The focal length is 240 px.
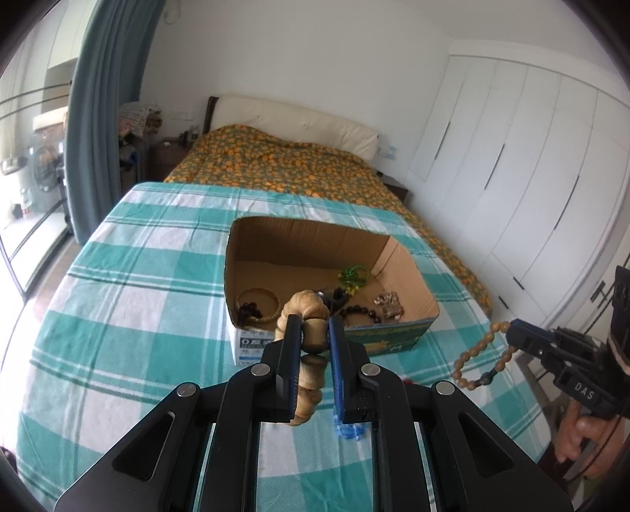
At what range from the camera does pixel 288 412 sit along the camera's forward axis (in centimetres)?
6.1

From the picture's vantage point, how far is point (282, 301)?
364 mm

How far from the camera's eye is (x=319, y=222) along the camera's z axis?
0.40m

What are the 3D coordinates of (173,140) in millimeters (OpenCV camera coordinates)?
(-1374, -1188, 1894)

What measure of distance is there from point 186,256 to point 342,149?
7.308 feet

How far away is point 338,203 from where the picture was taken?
75.9 cm

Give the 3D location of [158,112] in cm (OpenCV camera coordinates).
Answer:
(-146.4, -140.5, 163.9)

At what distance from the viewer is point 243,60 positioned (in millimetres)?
1617

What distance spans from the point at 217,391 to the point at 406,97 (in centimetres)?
300.8

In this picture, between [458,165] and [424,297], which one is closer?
[424,297]

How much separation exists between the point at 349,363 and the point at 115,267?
1.359ft

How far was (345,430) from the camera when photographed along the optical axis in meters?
0.23

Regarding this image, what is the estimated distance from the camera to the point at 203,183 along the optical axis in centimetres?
127.9

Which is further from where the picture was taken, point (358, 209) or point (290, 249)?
point (358, 209)

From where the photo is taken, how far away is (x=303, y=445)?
8.11 inches

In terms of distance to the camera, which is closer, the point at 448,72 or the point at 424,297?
the point at 424,297

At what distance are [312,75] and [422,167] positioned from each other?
63.74 inches

